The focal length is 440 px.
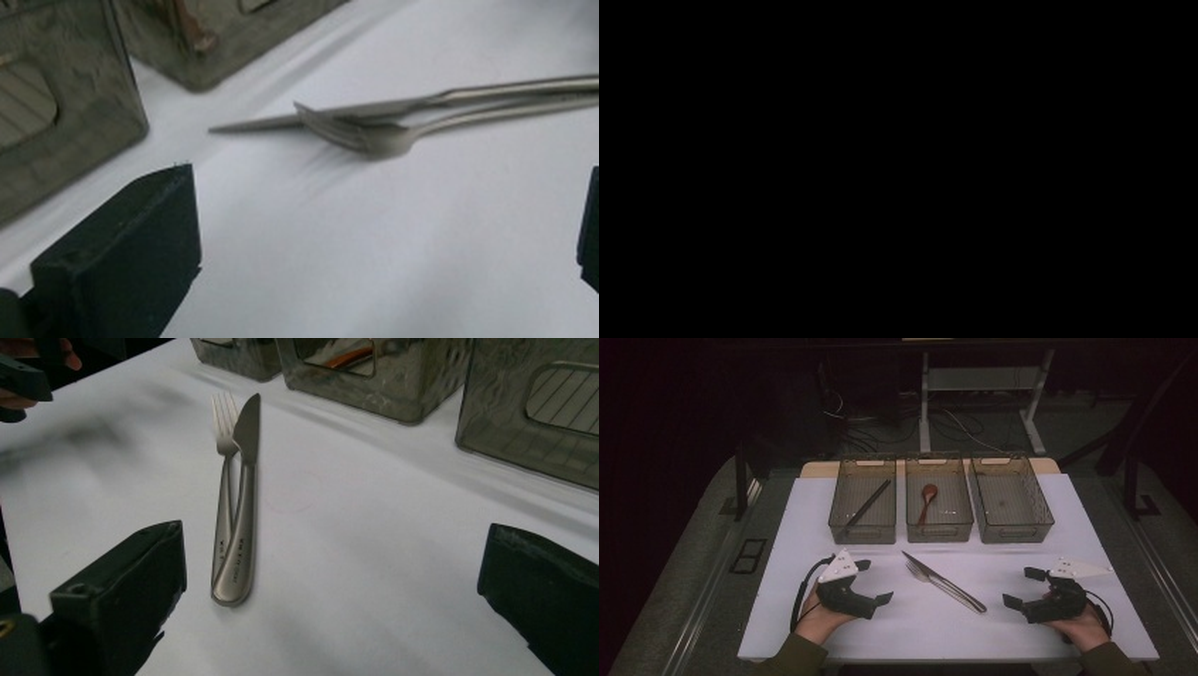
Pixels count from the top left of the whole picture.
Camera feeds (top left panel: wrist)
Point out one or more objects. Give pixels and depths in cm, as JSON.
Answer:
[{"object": "knife", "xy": [408, 104], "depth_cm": 22.5}]

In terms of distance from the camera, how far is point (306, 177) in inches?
7.84

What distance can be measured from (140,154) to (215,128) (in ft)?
0.117

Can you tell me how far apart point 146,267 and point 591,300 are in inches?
6.43

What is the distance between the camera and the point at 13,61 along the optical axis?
15.6 centimetres

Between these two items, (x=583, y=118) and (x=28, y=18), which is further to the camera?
(x=583, y=118)

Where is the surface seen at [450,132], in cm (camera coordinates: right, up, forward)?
(7.8, 1.9, 21.8)

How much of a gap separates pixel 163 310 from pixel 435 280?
0.115 m

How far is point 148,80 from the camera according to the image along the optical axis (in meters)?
0.245

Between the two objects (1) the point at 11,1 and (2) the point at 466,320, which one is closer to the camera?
(2) the point at 466,320

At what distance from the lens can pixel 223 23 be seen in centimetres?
22.1

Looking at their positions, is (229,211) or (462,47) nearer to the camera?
(229,211)

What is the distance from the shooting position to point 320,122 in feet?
0.693

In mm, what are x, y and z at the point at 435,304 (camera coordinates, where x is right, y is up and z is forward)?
(51, -50, 159)

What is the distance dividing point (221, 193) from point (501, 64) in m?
0.188

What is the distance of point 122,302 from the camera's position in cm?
6.9

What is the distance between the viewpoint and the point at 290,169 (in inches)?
7.99

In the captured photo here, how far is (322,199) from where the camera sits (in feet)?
0.627
